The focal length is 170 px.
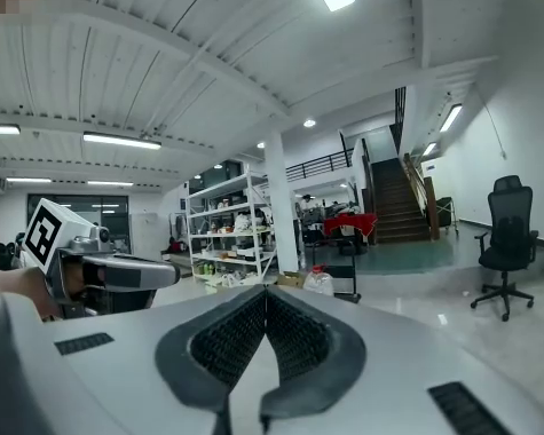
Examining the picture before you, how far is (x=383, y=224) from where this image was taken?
3.901 m

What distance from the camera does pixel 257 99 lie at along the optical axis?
1.883 metres

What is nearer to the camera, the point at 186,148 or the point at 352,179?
the point at 186,148

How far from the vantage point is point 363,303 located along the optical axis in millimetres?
1880

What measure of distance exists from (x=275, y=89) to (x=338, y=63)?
87.7 centimetres

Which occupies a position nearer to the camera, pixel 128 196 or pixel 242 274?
pixel 242 274

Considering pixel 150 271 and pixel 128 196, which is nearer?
pixel 150 271

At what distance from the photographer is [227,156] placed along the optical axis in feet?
11.246

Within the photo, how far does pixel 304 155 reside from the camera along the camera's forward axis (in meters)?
8.653

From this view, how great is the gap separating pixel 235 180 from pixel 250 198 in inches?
16.93

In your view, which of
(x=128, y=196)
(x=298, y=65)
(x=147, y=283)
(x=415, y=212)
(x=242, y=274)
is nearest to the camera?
(x=147, y=283)

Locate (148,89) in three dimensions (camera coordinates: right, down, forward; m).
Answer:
(-1.501, -1.518, 1.481)

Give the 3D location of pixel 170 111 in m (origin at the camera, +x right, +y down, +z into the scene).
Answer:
(-1.485, -1.518, 2.010)

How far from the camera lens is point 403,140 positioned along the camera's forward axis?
4.064m

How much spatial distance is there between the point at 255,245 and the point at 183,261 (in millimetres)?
3722

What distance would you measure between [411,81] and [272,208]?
8.817 ft

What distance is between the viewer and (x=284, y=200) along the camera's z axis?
105.06 inches

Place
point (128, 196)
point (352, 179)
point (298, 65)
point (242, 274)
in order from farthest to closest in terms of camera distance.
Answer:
point (352, 179), point (128, 196), point (242, 274), point (298, 65)

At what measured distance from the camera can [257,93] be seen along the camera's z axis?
1805 mm

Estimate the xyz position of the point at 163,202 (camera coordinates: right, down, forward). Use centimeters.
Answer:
(-396.7, -51.1, 565.4)

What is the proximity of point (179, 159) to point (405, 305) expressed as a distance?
502.3 cm

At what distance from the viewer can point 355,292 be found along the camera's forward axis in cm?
178.9

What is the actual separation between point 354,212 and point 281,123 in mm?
2305
